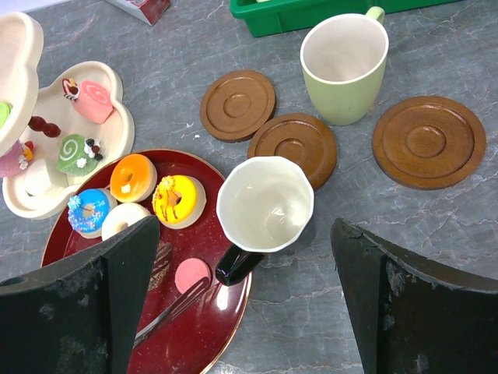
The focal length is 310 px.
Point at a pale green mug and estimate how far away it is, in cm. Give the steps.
Pixel: (345, 48)
Opposite edges: (338, 16), (359, 119)
Apparent span = √((359 - 338)² + (119 - 16)²) = 105 px
Physical span ≈ 11.1 cm
Depth = focal length · physical span / apparent span = 310 · 11.1 / 105 = 32.8 cm
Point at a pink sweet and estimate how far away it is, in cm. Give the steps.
Pixel: (94, 105)
Opposite edges: (83, 116), (102, 86)
Apparent span = √((102 - 83)² + (116 - 86)²) = 36 px
Physical span ≈ 5.6 cm
Depth = focal length · physical span / apparent span = 310 · 5.6 / 36 = 48.2 cm
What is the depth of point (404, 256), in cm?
9.4
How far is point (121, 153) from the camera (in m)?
0.448
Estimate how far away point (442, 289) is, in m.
0.067
